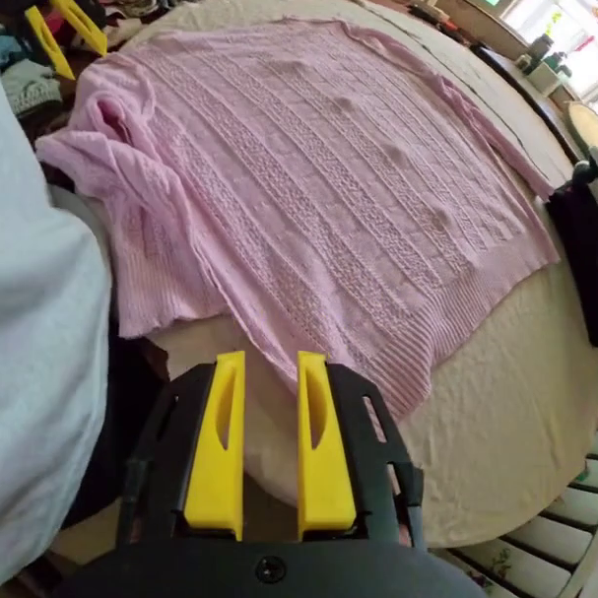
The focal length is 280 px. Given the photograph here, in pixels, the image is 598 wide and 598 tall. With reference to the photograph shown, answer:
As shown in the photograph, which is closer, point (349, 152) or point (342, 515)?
point (342, 515)

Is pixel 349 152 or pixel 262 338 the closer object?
pixel 262 338

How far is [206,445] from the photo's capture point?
0.067 m

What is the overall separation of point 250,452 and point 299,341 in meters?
0.092

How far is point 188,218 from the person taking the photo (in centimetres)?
20.2

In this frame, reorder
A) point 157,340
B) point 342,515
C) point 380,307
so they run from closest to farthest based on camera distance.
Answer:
point 342,515, point 157,340, point 380,307

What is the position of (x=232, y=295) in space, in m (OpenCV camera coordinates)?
(-0.049, -0.004, 0.206)

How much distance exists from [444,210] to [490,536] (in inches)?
14.90

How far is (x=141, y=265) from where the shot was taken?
197 millimetres

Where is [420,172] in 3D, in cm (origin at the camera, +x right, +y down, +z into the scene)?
(13.6, -14.5, 28.8)

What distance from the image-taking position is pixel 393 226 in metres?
0.254

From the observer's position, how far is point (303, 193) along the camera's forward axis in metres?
0.244

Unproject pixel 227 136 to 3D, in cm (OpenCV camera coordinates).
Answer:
(-6.5, -16.3, 24.9)

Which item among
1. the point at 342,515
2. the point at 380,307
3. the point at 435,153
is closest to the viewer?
the point at 342,515

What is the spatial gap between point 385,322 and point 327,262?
6.9 cm

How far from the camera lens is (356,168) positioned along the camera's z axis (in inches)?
10.40

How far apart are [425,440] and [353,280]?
0.508 ft

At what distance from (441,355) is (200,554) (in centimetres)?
25.1

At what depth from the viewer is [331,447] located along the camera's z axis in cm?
7.0

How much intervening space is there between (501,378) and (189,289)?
1.071ft

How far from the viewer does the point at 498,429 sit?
0.783 feet

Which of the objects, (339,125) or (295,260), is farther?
(339,125)

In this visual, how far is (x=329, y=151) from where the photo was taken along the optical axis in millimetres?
263
